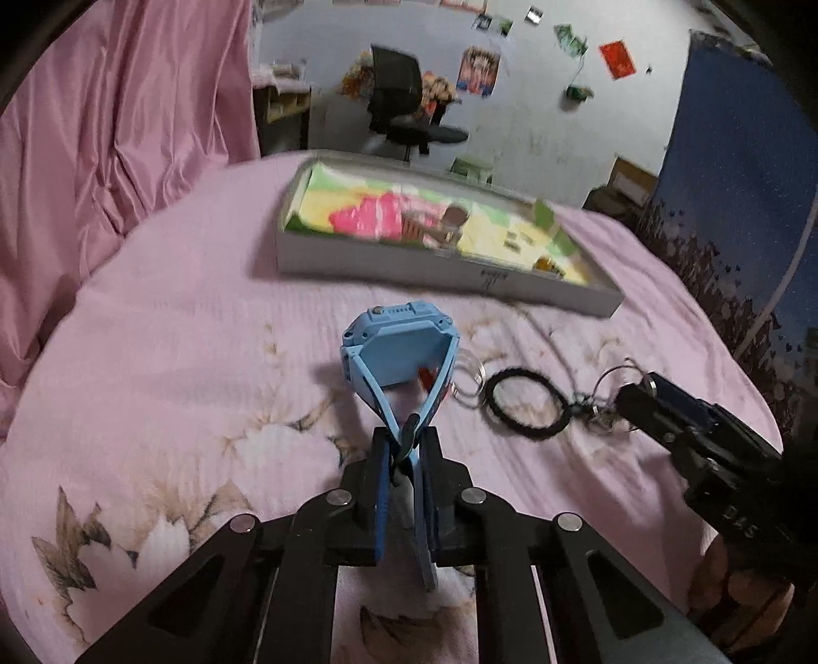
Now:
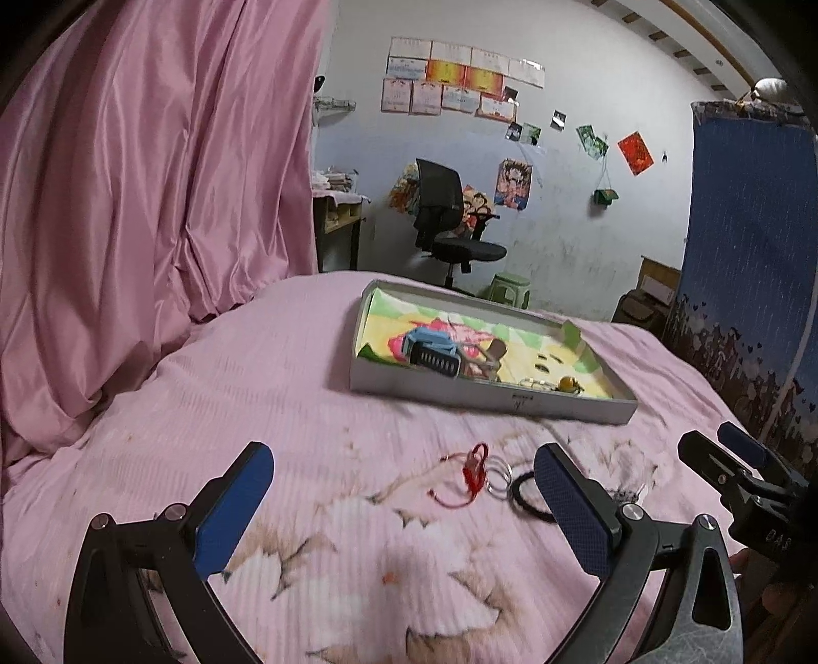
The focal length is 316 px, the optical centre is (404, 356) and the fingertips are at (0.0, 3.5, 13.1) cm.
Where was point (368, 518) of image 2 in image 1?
[293, 454]
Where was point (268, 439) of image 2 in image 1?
[172, 355]
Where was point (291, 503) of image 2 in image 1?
[194, 444]
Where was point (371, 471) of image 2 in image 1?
[298, 382]
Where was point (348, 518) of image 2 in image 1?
[265, 457]
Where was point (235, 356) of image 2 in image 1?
[151, 260]
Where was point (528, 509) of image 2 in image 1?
[506, 421]
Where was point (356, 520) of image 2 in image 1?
[275, 459]
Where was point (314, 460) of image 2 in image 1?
[225, 376]
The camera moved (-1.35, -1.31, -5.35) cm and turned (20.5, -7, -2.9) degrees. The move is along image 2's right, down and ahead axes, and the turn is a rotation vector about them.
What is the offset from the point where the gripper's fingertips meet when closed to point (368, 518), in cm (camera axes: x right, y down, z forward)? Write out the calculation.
In image 1: (293, 454)
Lens distortion: too large to triangulate
Depth by eye: about 14.6 cm
Right of the camera: about -1.8 cm
Down from the camera: about 8.3 cm
Offset = (right, down, depth) - fingertips = (-1.8, 8.3, 14.6) - (0.0, 3.5, 13.1) = (-1.8, 4.8, 1.5) cm
If I closed now, would that point be between the fingertips? no
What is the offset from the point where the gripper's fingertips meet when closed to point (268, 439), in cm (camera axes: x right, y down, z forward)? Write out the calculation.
In image 1: (172, 355)
Lens distortion: too large to triangulate
Depth by eye: about 19.1 cm
Right of the camera: about -9.1 cm
Down from the camera: about 5.6 cm
Offset = (right, down, depth) - fingertips = (-9.1, 5.6, 19.1) - (0.0, 3.5, 13.1) = (-9.1, 2.1, 6.0) cm
If I closed now, would that point be between the fingertips? no
